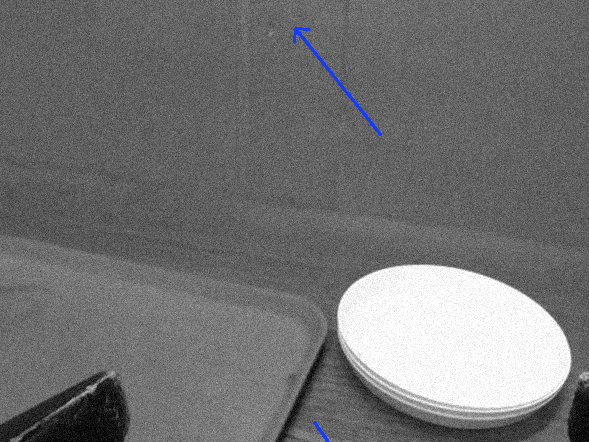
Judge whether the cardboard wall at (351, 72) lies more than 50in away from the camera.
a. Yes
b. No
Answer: b. No
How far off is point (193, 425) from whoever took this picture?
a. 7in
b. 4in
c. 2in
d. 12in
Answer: d. 12in
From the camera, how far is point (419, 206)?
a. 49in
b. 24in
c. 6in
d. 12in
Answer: b. 24in
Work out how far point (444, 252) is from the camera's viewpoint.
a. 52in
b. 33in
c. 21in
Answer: c. 21in
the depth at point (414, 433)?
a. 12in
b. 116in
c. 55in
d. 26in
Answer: a. 12in
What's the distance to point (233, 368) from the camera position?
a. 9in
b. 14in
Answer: b. 14in
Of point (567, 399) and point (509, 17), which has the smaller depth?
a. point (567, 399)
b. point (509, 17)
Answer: a. point (567, 399)
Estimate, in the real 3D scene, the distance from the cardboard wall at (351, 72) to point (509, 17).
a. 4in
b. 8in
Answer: b. 8in
